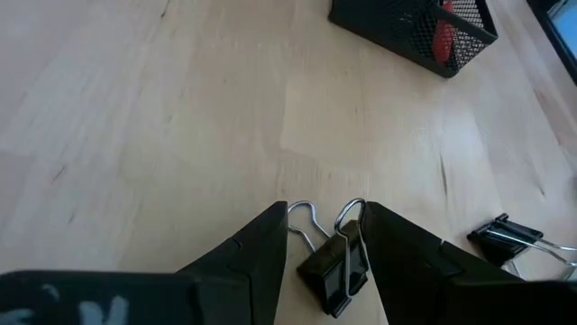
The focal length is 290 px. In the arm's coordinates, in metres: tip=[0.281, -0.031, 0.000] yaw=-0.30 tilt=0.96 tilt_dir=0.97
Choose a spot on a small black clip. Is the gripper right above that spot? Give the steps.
Small black clip: at (335, 261)
Spot straight below the gripper: (312, 220)
Offset right in the image: about 0.006 m
Offset up in the image: about -0.016 m
Image right, in the arm's axes = (cos(yaw), sin(yaw)) = (cos(-0.30), sin(-0.30)) = (0.955, -0.296)
Image up, in the arm's axes = (-sin(yaw), cos(yaw)) = (0.296, 0.955)
Move = offset right * image right + offset up * image up = 0.006 * (0.955, -0.296) + (-0.016) * (0.296, 0.955) = (0.001, -0.017) m
Target = tip + move = (0.281, -0.031) + (0.001, -0.017) = (0.282, -0.048) m
Distance to move = sqrt(0.001^2 + (-0.017)^2) = 0.017 m
Lined up (within 0.02 m)? 0.017 < 0.02, so yes
